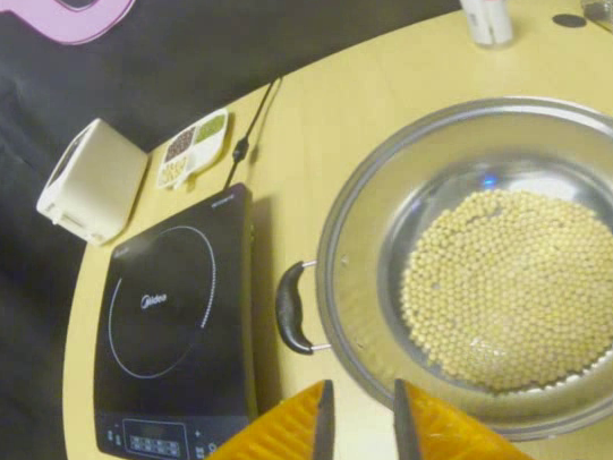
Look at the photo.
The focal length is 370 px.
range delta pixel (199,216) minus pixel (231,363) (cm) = 13.0
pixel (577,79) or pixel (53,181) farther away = pixel (53,181)
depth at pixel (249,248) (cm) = 37.7
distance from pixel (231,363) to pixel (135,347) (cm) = 16.0
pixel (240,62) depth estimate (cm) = 61.7
